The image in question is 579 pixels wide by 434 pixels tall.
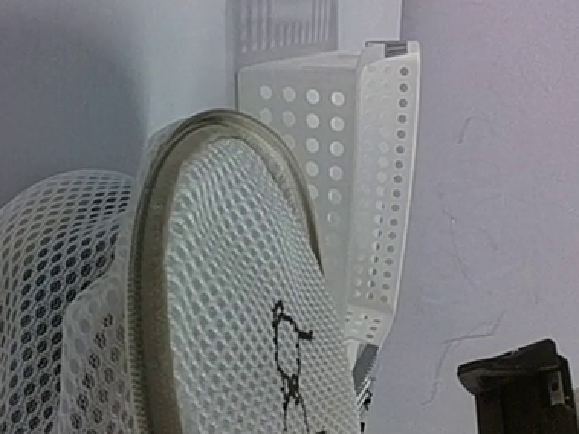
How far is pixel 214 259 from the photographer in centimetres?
12.7

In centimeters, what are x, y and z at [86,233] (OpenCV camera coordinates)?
(-5.8, 0.4, 14.1)

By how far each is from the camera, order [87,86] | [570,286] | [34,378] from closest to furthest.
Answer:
[34,378] < [87,86] < [570,286]

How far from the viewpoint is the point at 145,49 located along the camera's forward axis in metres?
0.24

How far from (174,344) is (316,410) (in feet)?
0.26

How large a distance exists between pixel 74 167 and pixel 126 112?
4.1 centimetres

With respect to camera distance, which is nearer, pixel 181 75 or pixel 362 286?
pixel 181 75

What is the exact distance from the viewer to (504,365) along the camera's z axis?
0.30 meters

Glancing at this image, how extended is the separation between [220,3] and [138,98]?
0.09 meters

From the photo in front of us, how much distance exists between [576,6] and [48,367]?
85.5 cm

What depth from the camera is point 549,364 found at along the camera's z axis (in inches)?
11.96

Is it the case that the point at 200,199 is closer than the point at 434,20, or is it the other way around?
the point at 200,199

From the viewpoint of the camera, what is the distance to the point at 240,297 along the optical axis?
0.13m

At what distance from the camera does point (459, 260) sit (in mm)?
818

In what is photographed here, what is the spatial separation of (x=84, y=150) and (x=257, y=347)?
12.6 cm

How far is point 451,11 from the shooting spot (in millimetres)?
769

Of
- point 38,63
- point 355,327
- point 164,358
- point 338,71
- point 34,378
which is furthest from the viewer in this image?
point 355,327

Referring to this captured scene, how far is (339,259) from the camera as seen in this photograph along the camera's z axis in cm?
32.8

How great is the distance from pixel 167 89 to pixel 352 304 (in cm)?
36.9

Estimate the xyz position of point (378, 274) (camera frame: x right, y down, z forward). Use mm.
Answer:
(94, 59, 545)

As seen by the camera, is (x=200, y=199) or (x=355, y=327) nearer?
(x=200, y=199)

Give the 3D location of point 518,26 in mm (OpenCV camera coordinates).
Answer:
(367, -293, 734)

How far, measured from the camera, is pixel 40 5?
0.566 feet
